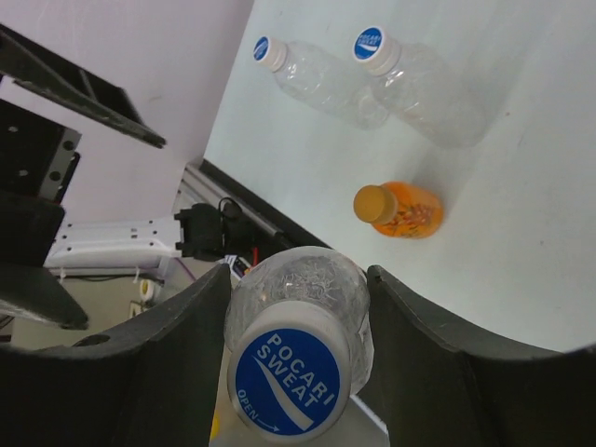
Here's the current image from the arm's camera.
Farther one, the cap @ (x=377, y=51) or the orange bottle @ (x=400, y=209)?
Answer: orange bottle
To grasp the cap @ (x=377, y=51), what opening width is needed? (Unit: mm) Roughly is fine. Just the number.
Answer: 36
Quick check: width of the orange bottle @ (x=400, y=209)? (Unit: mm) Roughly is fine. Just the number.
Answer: 58
